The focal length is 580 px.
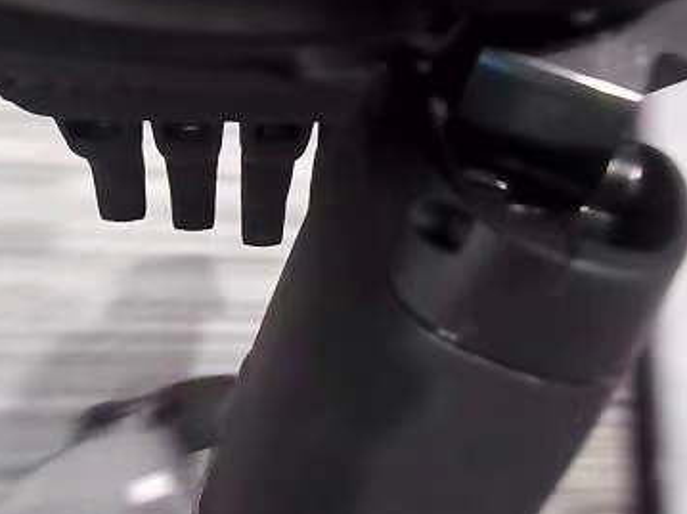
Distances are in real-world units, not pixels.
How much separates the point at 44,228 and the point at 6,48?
25.54 inches

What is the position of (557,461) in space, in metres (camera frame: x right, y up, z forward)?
(0.022, -0.022, 0.067)

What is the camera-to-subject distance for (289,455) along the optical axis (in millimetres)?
75

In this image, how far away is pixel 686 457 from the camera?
2.372 feet

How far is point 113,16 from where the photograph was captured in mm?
47

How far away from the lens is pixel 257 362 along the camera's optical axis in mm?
82

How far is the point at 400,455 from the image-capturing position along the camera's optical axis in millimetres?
66

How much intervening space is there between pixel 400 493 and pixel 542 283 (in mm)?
30

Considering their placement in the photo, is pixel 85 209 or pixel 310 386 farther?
pixel 85 209

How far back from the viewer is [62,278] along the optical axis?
62.3cm

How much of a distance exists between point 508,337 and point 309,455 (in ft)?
0.10

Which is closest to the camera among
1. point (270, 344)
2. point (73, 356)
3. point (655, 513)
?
point (270, 344)

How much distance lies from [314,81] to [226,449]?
2.12 inches

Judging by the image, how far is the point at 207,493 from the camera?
0.09 metres

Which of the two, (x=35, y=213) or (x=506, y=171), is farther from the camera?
(x=35, y=213)

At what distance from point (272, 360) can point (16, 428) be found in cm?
63.9

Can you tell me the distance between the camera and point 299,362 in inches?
2.83

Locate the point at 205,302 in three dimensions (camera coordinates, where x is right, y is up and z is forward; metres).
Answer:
(-0.163, -0.054, 0.673)

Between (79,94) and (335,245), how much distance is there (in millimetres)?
36

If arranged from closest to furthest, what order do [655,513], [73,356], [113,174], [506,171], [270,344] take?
[506,171] → [270,344] → [113,174] → [73,356] → [655,513]

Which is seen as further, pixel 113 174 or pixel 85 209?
pixel 85 209

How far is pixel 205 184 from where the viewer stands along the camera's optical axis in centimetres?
15.9

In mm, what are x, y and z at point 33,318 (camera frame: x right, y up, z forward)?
(-344, -69, 608)
